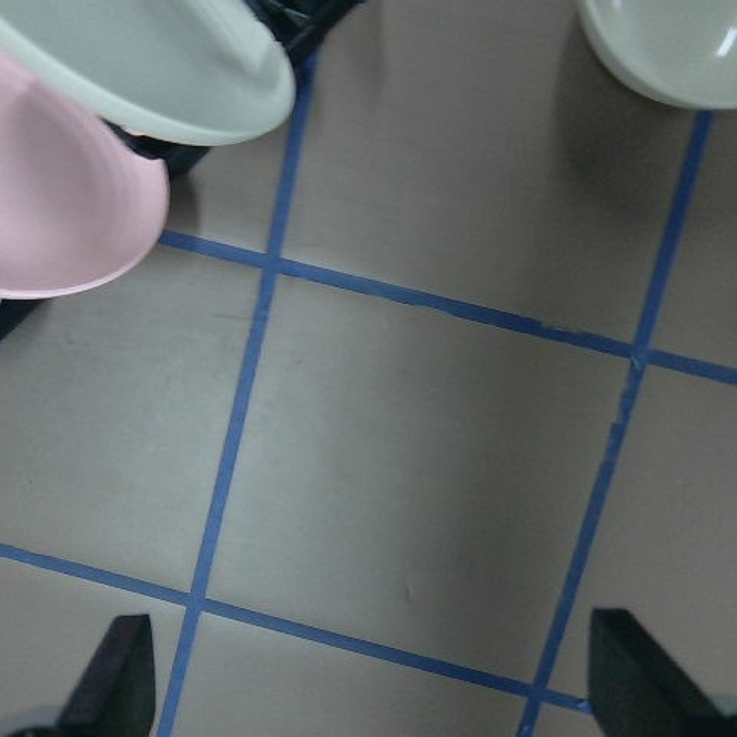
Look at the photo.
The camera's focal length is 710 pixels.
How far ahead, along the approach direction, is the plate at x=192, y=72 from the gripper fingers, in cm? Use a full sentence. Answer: To be level with the plate at x=192, y=72, the gripper must still advance 22.4 centimetres.
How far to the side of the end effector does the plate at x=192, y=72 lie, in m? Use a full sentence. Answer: The side offset from the fingertips to the plate at x=192, y=72 works out to 0.073 metres left.
